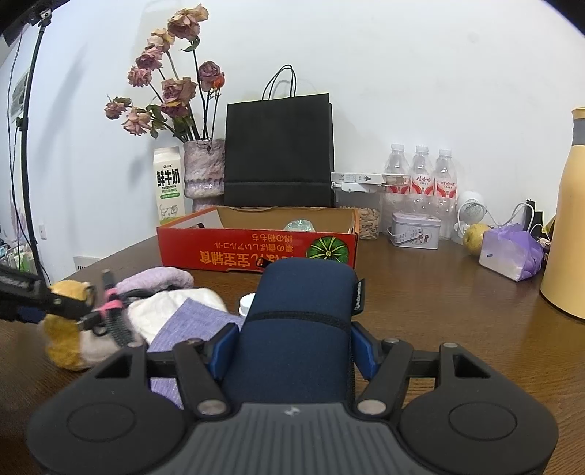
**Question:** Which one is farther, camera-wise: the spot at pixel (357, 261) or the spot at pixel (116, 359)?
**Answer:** the spot at pixel (357, 261)

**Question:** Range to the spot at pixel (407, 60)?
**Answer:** 50.6 cm

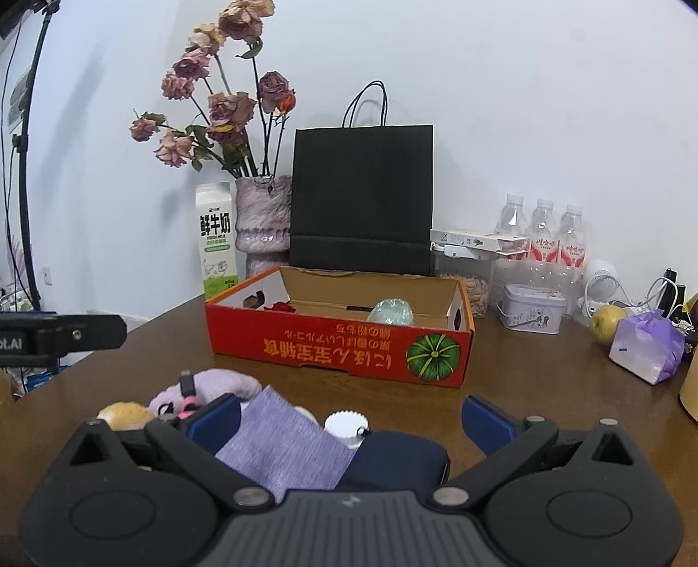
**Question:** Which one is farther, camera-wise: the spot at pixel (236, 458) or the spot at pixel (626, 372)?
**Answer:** the spot at pixel (626, 372)

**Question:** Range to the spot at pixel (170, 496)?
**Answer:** 4.7 cm

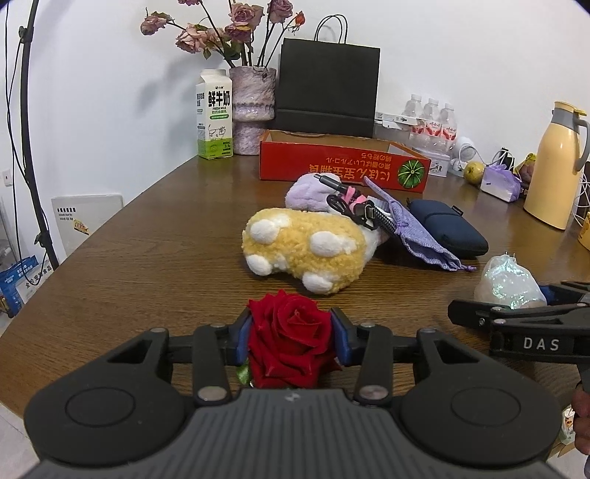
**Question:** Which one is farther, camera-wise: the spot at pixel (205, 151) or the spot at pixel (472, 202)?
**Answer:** the spot at pixel (205, 151)

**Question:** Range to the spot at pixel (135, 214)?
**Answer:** 34.2 cm

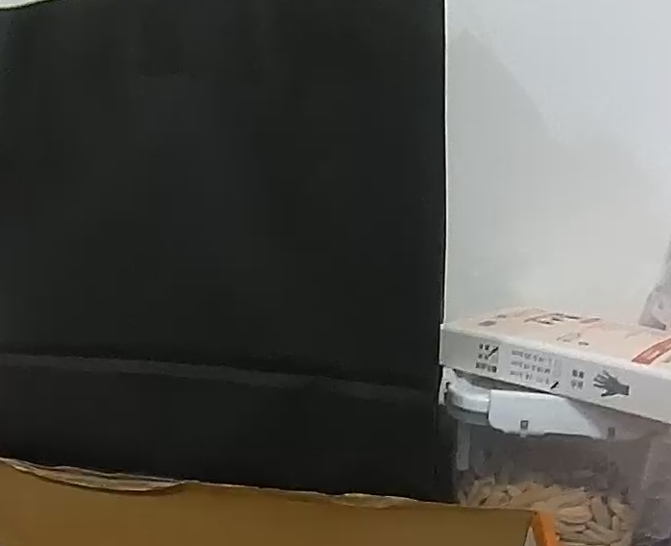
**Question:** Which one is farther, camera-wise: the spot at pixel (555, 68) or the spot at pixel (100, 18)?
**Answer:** the spot at pixel (555, 68)

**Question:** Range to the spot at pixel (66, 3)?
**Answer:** 34.6 cm

